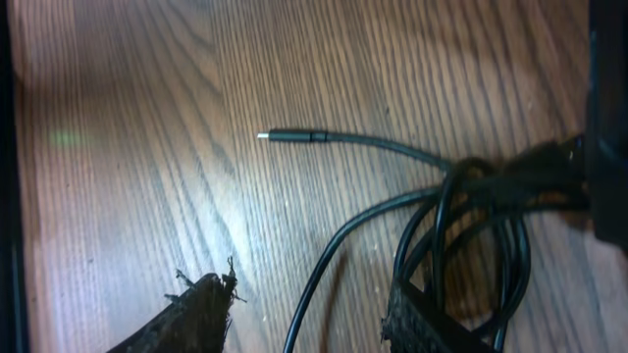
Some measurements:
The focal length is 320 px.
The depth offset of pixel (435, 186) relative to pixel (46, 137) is -0.113m.
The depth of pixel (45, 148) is 0.260m.
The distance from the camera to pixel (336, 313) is 0.159m.
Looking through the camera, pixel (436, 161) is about 0.147m away.
